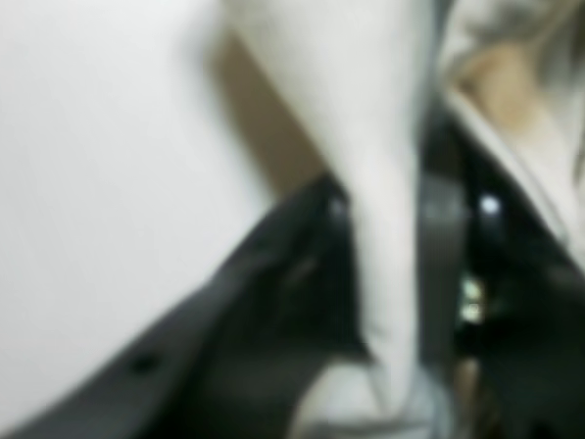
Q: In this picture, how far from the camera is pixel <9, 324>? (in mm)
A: 128mm.
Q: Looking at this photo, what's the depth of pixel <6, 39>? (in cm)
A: 11.8cm.
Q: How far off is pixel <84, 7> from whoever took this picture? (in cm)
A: 11.9cm.
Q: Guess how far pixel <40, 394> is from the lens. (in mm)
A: 132mm.
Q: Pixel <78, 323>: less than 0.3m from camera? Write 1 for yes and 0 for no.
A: 1
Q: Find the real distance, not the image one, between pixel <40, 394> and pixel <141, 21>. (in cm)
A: 8.4cm.
